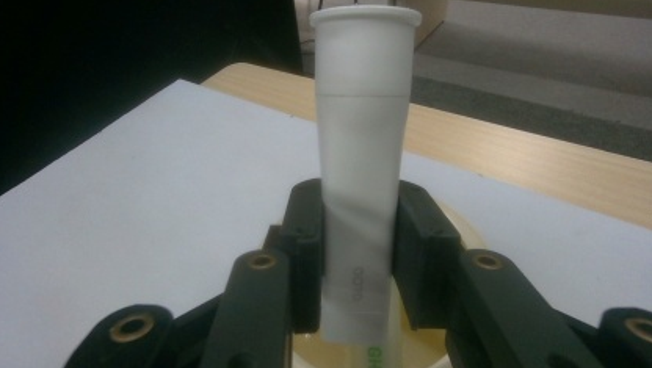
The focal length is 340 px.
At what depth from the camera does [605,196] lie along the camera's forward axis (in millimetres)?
277

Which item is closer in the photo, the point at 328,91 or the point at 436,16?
the point at 328,91

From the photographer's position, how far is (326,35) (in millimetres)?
76

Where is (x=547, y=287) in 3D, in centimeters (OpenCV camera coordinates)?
(14.0, 6.5, 21.3)

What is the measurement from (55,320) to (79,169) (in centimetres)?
17.1

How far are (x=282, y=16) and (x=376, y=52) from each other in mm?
1225

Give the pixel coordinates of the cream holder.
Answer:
(469, 230)

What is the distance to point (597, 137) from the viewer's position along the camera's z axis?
48.52 inches

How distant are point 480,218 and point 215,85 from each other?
38.7 cm

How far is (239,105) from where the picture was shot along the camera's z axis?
1.308ft

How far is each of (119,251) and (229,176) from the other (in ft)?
0.36

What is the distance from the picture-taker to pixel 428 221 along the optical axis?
7.6 centimetres

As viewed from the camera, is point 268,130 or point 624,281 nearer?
point 624,281

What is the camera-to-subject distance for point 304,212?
8.4 centimetres

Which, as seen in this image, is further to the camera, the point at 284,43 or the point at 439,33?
the point at 439,33

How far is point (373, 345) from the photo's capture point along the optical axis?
92mm

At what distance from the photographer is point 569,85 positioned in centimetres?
144.2

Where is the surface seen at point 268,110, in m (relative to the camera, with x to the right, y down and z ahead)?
(-0.065, -0.083, 0.386)
